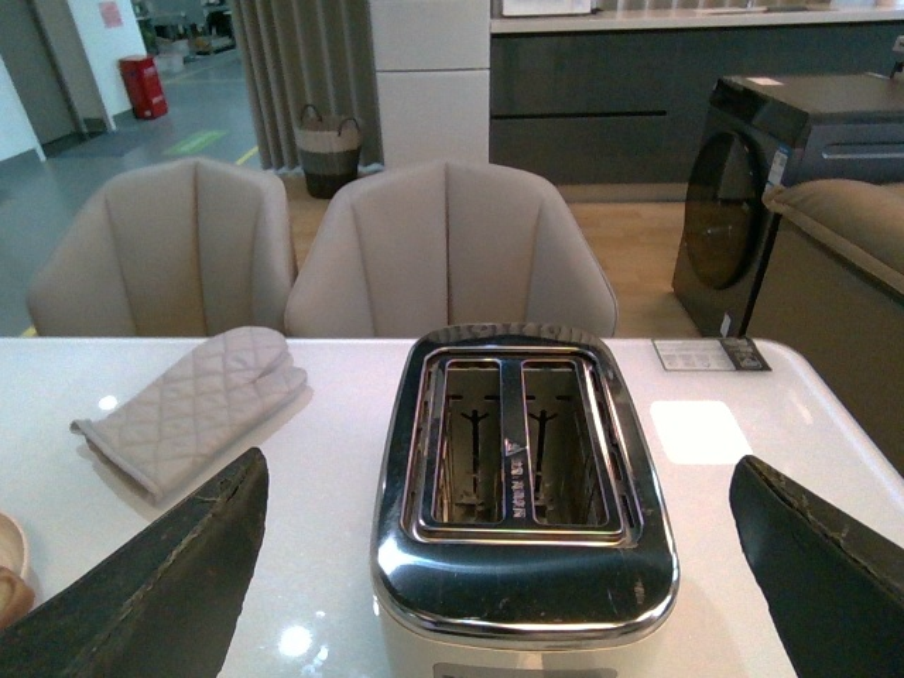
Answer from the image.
lateral and vertical end effector move to the toaster at (526,558) (inches) = 1.0 right; 5.9 down
